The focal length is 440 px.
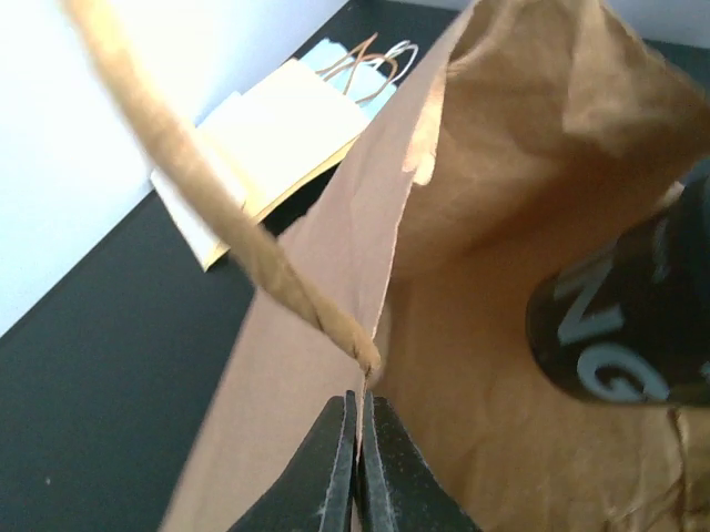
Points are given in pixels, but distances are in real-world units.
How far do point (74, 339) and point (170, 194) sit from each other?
218 millimetres

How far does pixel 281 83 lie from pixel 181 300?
0.323 metres

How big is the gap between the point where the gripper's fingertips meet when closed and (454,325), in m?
0.203

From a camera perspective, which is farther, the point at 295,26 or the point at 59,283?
the point at 295,26

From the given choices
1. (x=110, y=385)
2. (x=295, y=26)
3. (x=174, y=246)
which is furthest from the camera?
(x=295, y=26)

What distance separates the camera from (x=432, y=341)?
29.1 centimetres

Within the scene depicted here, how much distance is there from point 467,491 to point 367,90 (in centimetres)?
48.6

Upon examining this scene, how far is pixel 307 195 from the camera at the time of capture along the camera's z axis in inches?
21.26

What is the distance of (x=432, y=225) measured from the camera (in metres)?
0.266

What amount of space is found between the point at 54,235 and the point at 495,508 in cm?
58.9

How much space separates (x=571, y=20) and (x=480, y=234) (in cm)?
12.9

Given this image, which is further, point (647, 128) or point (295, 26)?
point (295, 26)

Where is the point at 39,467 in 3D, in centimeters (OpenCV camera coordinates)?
(-31.6, 19.8, 42.9)

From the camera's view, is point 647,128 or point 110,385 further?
point 110,385

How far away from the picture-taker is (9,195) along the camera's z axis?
1.626 ft

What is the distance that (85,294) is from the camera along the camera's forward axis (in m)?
0.539

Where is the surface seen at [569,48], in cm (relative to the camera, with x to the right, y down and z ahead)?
(8.8, -9.1, 17.8)

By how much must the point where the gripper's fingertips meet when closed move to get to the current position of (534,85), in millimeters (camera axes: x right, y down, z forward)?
(79, -115, 97)

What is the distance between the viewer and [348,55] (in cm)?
61.3

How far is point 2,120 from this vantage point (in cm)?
46.3

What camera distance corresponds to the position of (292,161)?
519mm

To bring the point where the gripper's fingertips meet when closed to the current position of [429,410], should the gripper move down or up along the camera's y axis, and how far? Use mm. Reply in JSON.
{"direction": "down", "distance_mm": 58}

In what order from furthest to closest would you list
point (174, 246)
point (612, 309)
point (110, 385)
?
point (174, 246) > point (110, 385) > point (612, 309)

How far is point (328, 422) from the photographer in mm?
76

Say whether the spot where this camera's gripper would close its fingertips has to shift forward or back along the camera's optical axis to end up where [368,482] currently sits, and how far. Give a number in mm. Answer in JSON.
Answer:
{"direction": "back", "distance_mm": 38}

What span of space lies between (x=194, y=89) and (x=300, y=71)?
0.539 ft

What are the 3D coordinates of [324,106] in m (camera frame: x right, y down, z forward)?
(-0.040, -0.204, 0.546)
